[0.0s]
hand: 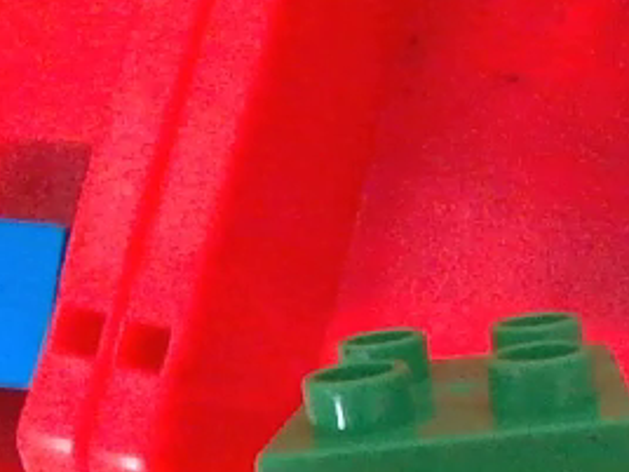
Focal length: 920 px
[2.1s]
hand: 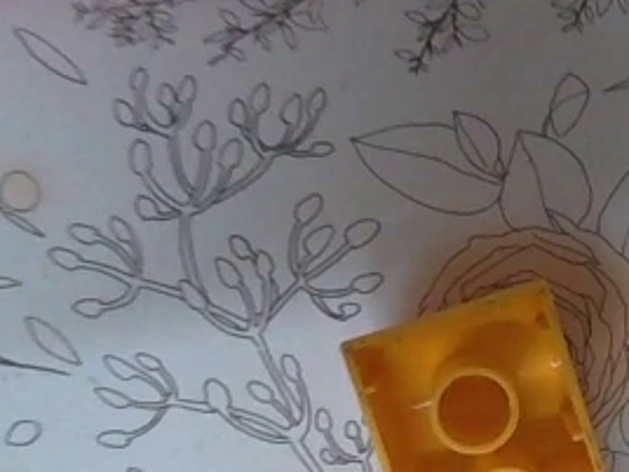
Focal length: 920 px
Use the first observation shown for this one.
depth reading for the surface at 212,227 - 0.133 metres
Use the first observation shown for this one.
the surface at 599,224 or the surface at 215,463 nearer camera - the surface at 215,463
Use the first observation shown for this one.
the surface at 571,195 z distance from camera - 0.199 metres
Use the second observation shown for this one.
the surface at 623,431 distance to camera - 0.150 metres
